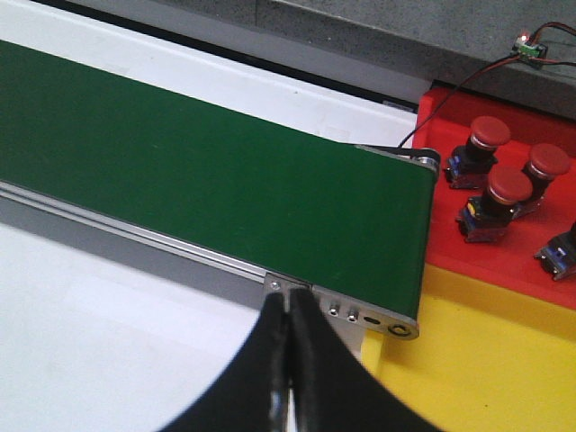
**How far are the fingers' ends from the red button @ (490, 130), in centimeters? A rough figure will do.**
That's about 38 cm.

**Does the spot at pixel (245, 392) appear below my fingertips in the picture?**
Yes.

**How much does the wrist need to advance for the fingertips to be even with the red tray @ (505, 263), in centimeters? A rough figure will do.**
About 28 cm, forward only.

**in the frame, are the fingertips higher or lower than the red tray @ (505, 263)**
In the frame, the fingertips appear lower than the red tray @ (505, 263).

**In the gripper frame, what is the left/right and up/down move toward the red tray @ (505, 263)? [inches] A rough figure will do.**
Go 8 in right and 5 in down.

